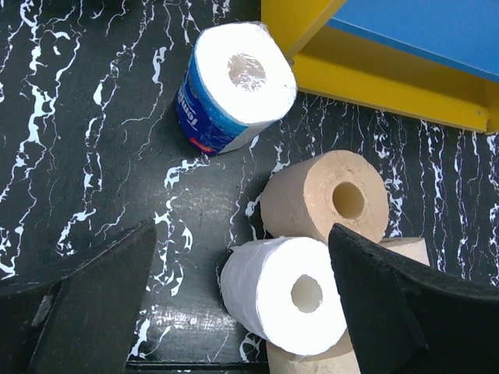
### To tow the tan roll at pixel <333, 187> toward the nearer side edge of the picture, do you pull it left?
No

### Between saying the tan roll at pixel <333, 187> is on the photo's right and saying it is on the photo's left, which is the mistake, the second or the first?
The second

